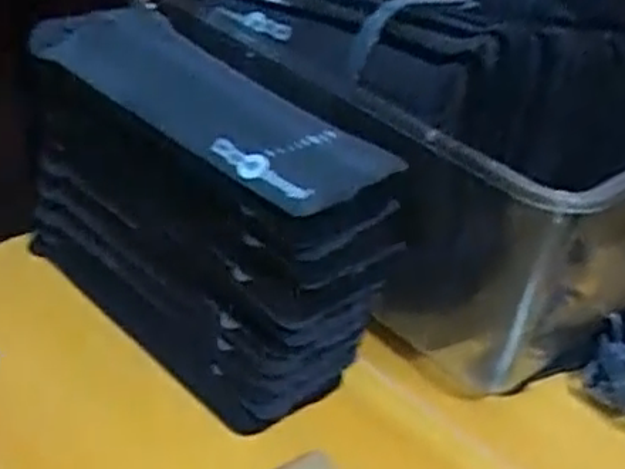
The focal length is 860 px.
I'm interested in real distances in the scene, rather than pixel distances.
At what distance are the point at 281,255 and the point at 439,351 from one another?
0.417 feet

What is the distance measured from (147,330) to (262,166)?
0.14 m

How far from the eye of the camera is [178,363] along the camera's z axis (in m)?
0.45

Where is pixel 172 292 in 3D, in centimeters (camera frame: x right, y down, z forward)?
(-7.3, 3.0, 44.7)

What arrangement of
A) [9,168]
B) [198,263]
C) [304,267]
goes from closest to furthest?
[304,267] → [198,263] → [9,168]

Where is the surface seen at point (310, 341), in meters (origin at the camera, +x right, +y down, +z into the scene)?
(-0.001, 0.050, 0.399)

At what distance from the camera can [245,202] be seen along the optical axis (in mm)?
376

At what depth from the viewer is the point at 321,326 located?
1.306 ft

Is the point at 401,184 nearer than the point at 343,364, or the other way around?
the point at 401,184

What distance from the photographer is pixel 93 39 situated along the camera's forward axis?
0.48 meters

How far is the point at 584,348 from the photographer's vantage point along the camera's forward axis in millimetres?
471

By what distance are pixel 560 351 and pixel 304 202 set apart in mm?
195

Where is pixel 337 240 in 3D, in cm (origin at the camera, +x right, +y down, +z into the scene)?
(1.1, 0.3, 37.2)

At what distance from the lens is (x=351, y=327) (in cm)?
42.5

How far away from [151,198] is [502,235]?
0.18m

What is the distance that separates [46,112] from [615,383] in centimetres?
33.0

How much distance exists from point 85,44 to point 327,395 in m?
0.23

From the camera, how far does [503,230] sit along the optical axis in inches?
16.63

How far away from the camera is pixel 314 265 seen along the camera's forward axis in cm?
37.6

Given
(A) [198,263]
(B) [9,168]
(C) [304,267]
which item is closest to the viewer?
(C) [304,267]

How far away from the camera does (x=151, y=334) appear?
18.15 inches

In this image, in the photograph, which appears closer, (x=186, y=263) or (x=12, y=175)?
(x=186, y=263)

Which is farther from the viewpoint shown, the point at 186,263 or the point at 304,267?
the point at 186,263
